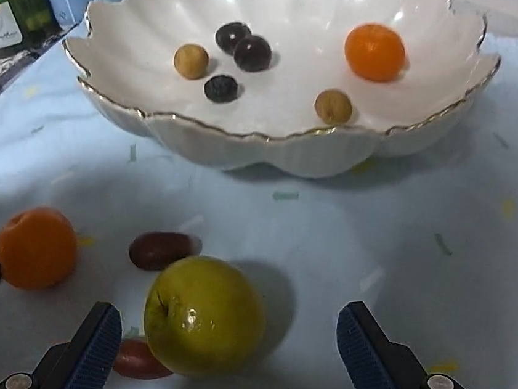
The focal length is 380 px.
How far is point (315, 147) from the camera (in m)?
0.145
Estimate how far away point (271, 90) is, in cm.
25.4
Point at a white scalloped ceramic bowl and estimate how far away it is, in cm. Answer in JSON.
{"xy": [303, 2], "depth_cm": 30.9}
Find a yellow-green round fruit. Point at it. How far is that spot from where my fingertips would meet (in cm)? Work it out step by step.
Where the fingertips would meet: pixel (232, 307), depth ≈ 12.9 cm
Yellow-green round fruit: pixel (204, 314), depth ≈ 12.6 cm
Ahead = object depth − fingertip depth = 12.6 − 12.9 = -0.3 cm
Right of the fingertips ≈ -0.9 cm
Down from the fingertips ≈ 0.1 cm
Total distance = √(ahead² + right² + down²) = √((-0.3)² + (-0.9)² + 0.1²) = 1.0 cm
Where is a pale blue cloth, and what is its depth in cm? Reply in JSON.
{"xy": [492, 250], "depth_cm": 16.7}
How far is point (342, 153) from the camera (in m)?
0.151
